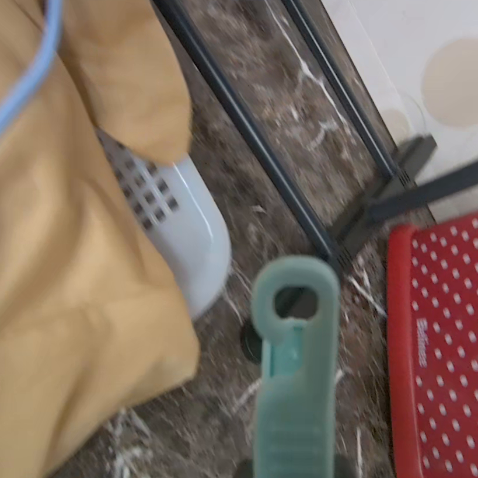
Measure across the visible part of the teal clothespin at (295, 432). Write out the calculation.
True size ≈ 1.4 cm
Endpoints: (255, 432), (334, 432)
Size in pixels = 334 - 255 = 79 px
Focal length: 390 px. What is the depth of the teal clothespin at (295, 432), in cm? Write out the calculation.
Distance = focal length · true size / size in pixels = 390 · 1.4 / 79 = 6.9 cm
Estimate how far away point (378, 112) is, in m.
0.577
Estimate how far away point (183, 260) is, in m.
0.223
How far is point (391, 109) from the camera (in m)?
0.574
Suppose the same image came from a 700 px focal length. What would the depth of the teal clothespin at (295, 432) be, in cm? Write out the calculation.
Distance = focal length · true size / size in pixels = 700 · 1.4 / 79 = 12.4 cm
